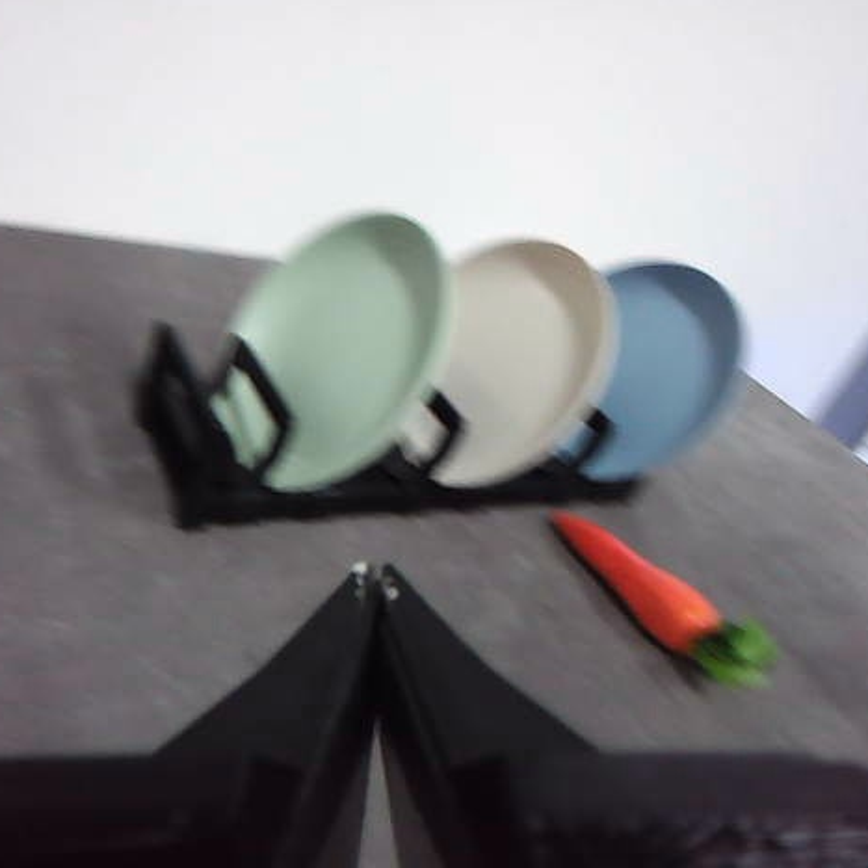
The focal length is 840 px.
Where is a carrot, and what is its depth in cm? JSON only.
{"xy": [735, 653], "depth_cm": 53.2}
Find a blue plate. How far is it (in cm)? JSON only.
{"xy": [671, 383], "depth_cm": 70.3}
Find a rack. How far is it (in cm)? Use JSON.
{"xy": [218, 487], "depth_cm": 51.3}
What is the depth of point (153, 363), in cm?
56.2
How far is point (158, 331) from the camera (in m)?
0.553
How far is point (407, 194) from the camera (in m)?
0.950
